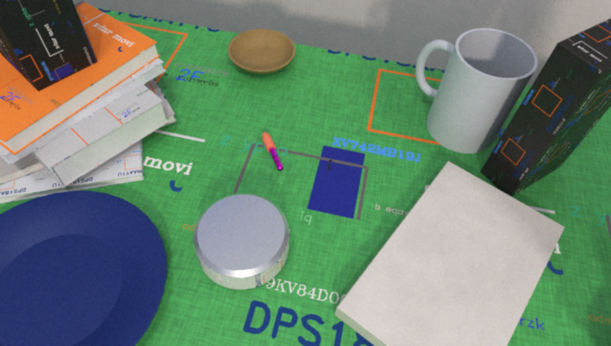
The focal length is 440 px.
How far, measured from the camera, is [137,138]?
46.7 cm

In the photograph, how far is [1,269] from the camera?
0.393m

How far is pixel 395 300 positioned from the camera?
14.84 inches

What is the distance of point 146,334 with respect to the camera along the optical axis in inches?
14.59

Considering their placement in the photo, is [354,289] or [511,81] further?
[511,81]

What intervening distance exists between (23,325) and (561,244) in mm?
496

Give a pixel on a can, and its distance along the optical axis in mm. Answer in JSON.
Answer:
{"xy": [241, 241], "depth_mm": 388}

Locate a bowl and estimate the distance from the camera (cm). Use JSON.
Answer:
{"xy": [261, 50], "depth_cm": 59.2}

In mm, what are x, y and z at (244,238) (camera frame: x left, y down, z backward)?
(53, 57, -389)

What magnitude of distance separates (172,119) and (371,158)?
227 mm

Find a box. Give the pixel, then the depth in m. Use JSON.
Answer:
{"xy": [555, 112], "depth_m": 0.381}

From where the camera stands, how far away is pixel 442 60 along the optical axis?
0.957 meters

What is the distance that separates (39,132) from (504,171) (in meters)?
0.453

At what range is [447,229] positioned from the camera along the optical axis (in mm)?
421

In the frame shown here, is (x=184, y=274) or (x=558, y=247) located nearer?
(x=184, y=274)

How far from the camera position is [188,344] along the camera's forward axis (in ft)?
1.206

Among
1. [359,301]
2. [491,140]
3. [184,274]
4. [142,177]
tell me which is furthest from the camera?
[491,140]

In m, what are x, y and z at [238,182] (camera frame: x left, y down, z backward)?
(0.070, 0.010, -0.467)

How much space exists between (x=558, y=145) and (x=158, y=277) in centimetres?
38.8

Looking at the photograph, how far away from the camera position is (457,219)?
1.406 ft

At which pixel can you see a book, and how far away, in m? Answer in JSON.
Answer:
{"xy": [75, 90], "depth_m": 0.419}
